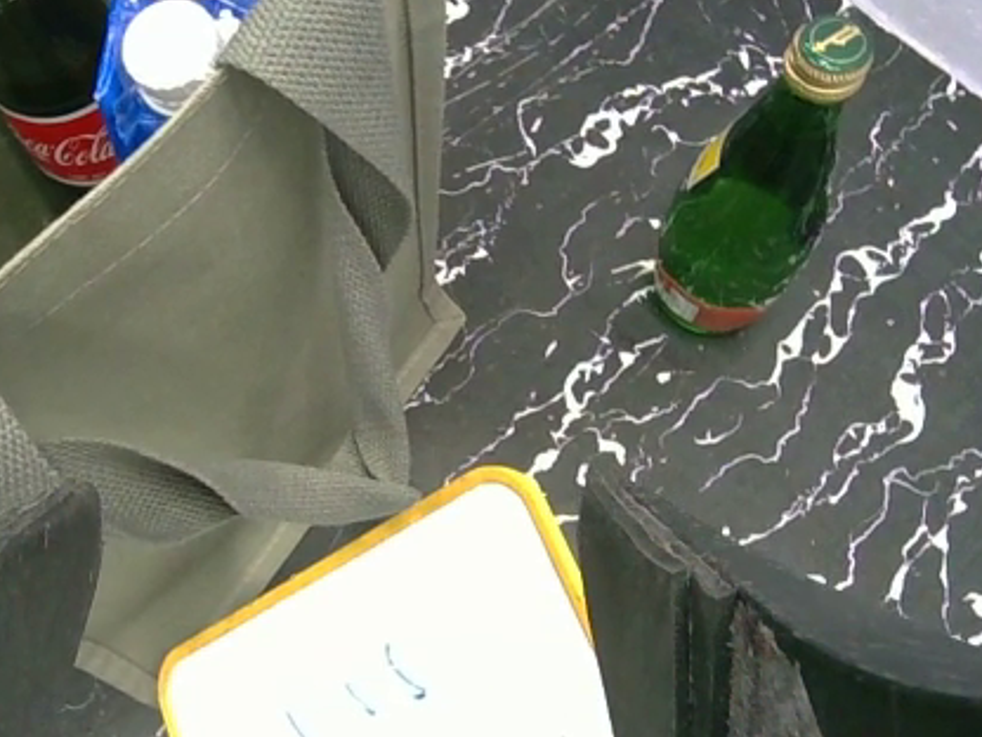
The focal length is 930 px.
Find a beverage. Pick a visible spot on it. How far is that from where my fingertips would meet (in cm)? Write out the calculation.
Where the fingertips would meet: at (340, 496), depth ≈ 14.9 cm
Beverage: at (749, 211), depth ≈ 38.8 cm
Forward = object depth - fingertip depth = 38.8 - 14.9 = 23.9 cm
Right of the fingertips ≈ 15.8 cm
Down from the fingertips ≈ -9.2 cm
Straight-line distance = √(forward² + right² + down²) = √(23.9² + 15.8² + (-9.2)²) = 30.1 cm
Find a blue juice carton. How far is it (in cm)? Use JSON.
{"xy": [178, 5], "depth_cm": 27.4}
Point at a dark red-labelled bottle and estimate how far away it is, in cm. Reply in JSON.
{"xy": [29, 10], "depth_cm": 34.4}
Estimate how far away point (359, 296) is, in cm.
25.7
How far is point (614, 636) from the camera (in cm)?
12.9
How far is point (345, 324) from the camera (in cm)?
26.7
